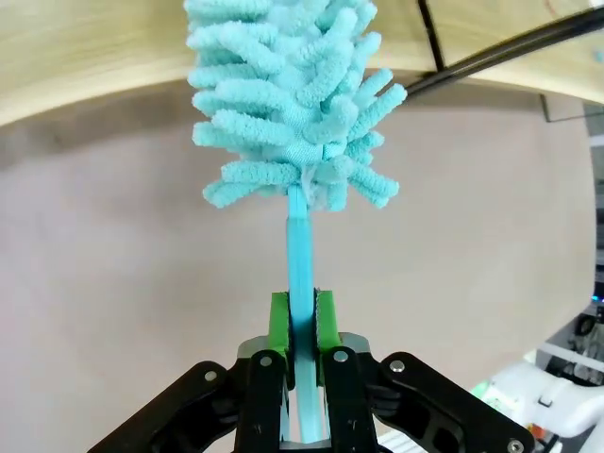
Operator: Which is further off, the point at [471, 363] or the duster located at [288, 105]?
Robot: The point at [471, 363].
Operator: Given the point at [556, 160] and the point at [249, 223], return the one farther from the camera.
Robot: The point at [556, 160].
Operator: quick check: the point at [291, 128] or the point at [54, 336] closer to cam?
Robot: The point at [291, 128].
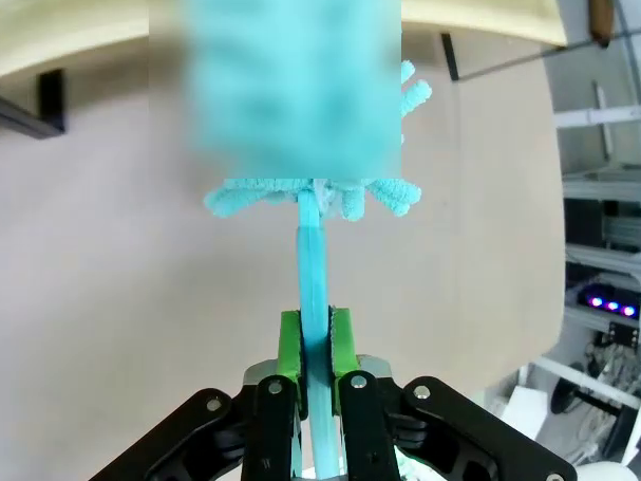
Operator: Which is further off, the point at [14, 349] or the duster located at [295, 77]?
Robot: The point at [14, 349].
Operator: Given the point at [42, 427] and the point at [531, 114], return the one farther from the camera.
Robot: The point at [531, 114].
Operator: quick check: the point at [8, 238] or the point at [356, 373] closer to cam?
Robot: The point at [356, 373].
